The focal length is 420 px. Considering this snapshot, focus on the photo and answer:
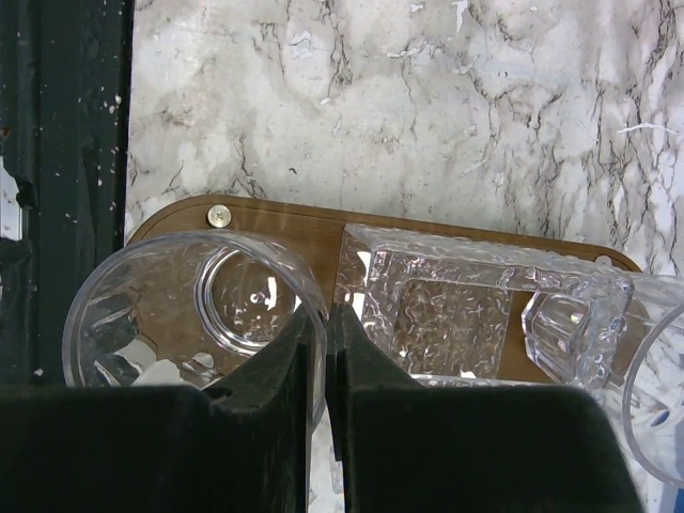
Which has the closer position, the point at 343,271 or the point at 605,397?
the point at 605,397

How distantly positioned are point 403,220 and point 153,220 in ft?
0.420

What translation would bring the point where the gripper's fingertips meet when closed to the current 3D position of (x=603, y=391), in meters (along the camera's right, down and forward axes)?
(0.108, 0.034, 0.013)

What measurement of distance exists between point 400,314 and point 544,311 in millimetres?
80

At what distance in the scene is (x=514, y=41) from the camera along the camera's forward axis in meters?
0.244

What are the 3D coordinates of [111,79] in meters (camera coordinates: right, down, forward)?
(-0.123, -0.095, 0.221)

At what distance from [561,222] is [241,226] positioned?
0.647ft

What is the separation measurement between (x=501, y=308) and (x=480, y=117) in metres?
0.113

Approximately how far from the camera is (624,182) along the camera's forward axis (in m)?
0.266

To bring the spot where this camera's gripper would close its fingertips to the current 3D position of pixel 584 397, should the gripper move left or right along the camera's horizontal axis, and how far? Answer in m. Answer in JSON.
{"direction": "right", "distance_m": 0.027}

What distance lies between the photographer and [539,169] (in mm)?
257

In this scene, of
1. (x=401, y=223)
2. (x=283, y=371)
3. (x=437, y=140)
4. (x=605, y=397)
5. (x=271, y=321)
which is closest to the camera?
(x=283, y=371)

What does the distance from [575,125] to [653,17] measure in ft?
0.257

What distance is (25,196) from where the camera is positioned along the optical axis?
224mm

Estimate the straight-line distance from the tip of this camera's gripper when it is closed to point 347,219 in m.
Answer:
0.081

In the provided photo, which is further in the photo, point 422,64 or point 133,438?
point 422,64

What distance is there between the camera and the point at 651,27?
253 mm

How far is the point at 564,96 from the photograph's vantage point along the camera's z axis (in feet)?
0.828

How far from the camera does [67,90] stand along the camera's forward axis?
0.717 ft

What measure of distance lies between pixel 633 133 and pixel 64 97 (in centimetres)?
33.2

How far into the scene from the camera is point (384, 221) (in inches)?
8.80

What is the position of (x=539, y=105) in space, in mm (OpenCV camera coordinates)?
(118, -92, 251)

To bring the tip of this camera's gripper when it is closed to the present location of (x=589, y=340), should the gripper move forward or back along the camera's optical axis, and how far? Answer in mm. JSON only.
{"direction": "forward", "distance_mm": 19}

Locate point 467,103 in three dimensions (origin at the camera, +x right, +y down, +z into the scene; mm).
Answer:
(72, -91, 246)

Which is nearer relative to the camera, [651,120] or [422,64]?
[422,64]

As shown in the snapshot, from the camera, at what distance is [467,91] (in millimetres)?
245

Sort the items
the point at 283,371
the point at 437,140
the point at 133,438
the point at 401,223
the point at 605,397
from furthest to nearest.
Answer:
1. the point at 437,140
2. the point at 401,223
3. the point at 605,397
4. the point at 283,371
5. the point at 133,438
